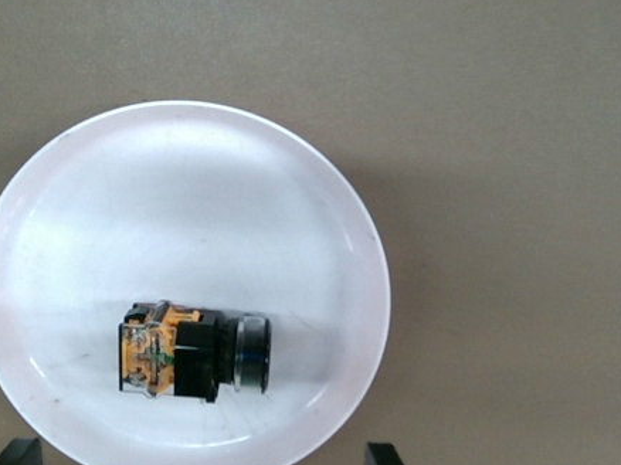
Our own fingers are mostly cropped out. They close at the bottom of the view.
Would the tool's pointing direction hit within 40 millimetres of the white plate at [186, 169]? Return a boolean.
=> false
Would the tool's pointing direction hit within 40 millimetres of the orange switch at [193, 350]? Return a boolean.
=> true
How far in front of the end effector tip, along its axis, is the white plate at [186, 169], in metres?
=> about 0.091 metres
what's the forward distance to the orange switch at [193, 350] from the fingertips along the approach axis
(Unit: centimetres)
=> about 7.6 centimetres
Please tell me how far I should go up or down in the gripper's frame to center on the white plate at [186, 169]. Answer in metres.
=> up 0.088 metres
